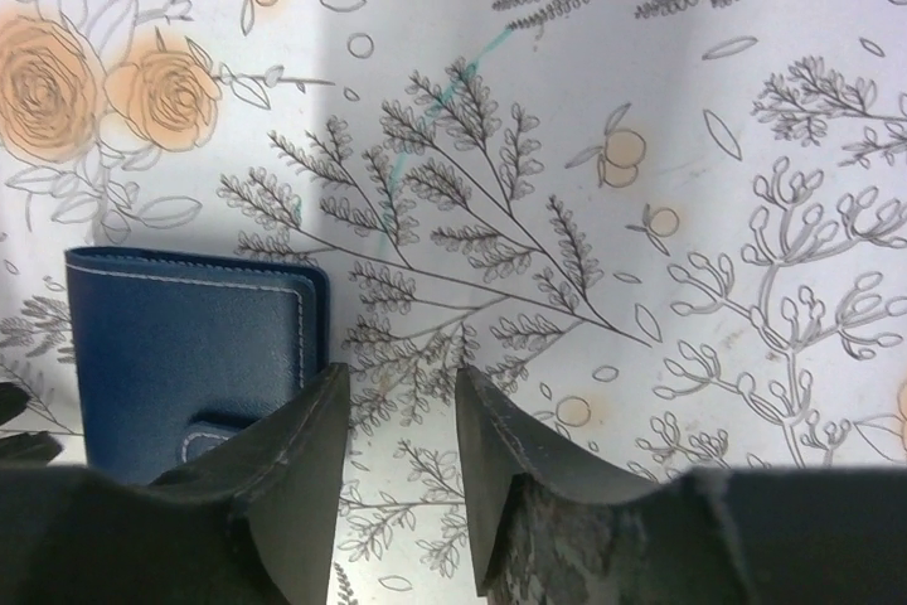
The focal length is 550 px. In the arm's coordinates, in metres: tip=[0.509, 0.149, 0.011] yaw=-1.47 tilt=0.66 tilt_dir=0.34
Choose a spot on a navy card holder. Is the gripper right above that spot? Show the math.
Navy card holder: pixel (200, 328)
Where the gripper would land: (405, 368)
Offset right in the image ≈ -0.051 m
Offset up in the image ≈ 0.015 m
Image right, in the arm's axes = (cos(yaw), sin(yaw)) = (cos(-1.47), sin(-1.47)) = (0.101, -0.995)
Image up, in the arm's axes = (-sin(yaw), cos(yaw)) = (0.995, 0.101)
Move = offset right × image right + offset up × image up = -0.051 × (0.101, -0.995) + 0.015 × (0.995, 0.101) = (0.010, 0.052) m
Target = tip + move = (0.509, 0.149) + (0.010, 0.052) = (0.519, 0.201) m
Length of the move = √(0.010² + 0.052²) = 0.053 m
Lined up (within 0.02 m)? 0.053 ≥ 0.02, so no
